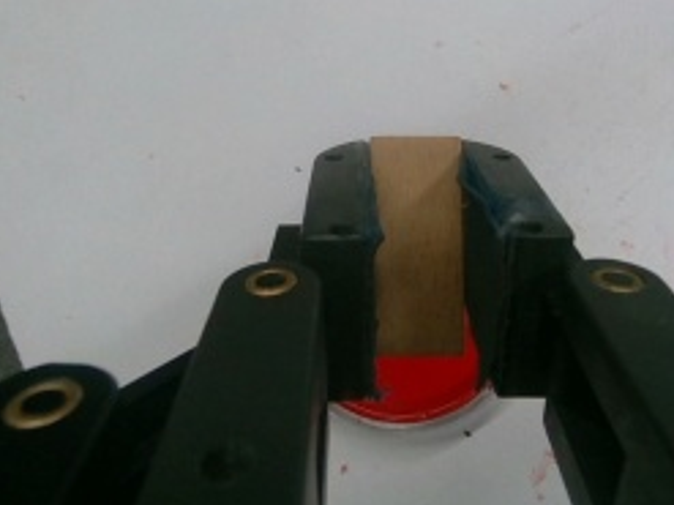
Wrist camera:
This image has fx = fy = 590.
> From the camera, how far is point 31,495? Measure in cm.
approximately 5.3cm
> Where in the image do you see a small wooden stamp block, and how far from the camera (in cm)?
416,244, 10.3cm
